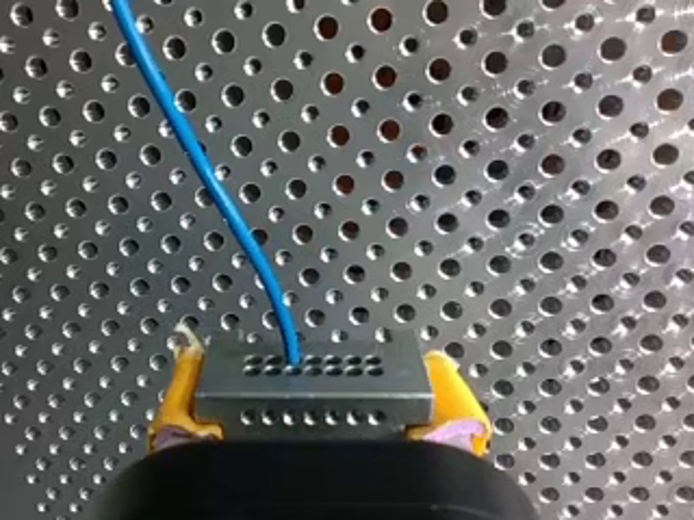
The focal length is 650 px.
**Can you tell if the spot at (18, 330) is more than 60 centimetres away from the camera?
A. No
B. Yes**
A.

